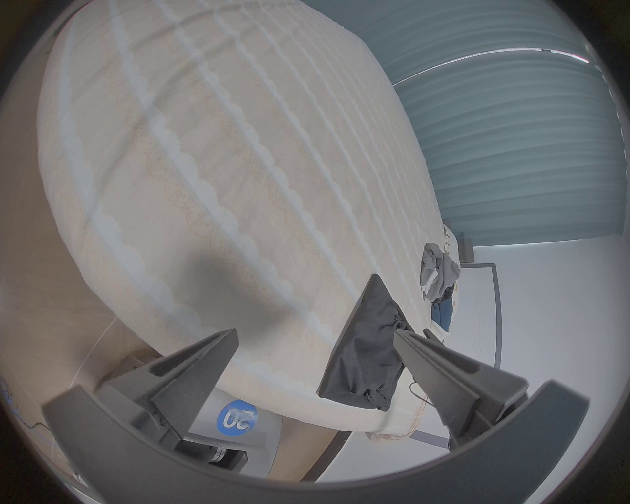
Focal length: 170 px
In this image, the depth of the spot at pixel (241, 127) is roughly 14 cm.
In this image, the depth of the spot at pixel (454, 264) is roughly 56 cm.
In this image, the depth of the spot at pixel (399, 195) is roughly 42 cm.
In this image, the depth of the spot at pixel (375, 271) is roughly 30 cm.
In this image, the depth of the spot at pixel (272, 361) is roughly 15 cm.
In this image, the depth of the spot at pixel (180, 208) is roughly 11 cm.
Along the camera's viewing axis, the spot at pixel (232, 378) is 13 cm out.
